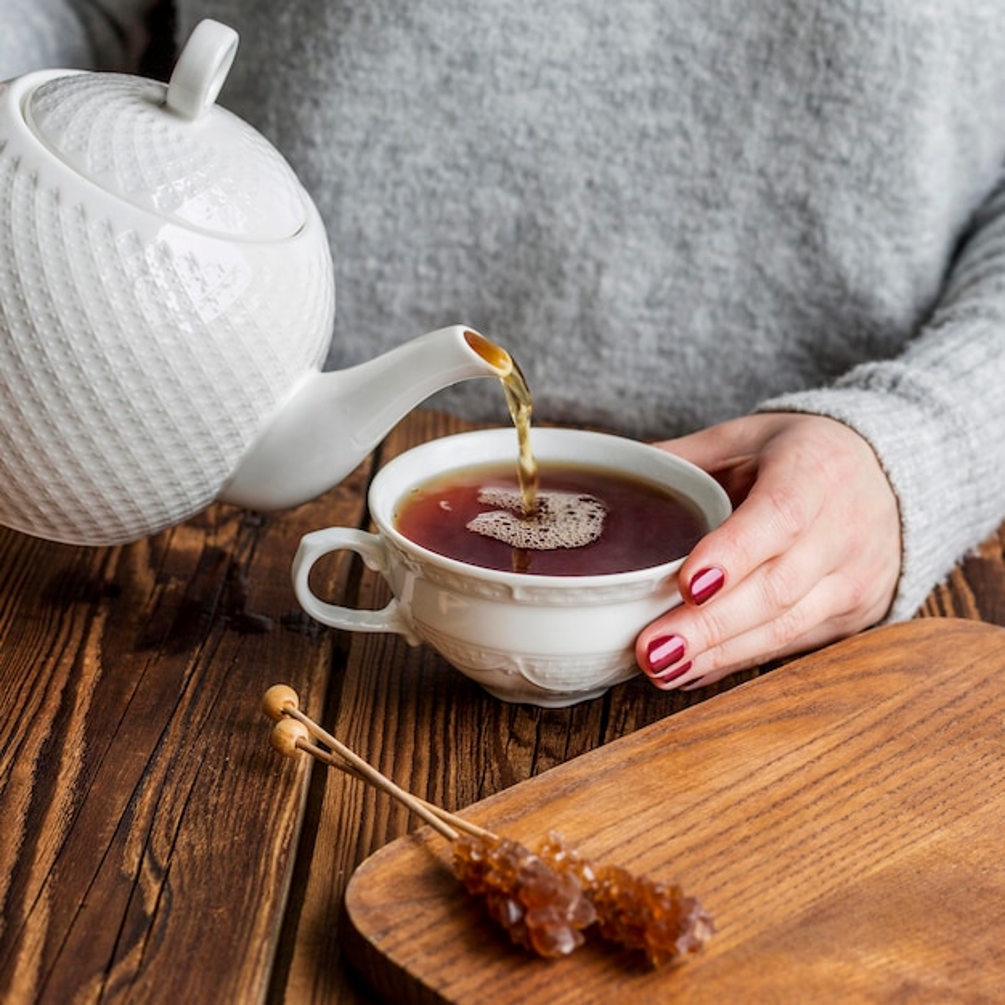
| the white ceramic cup depth value | 21.5 inches |
| depth at pixel (599, 800) | 20.8 inches |
| the teapot spout camera depth | 23.1 inches |
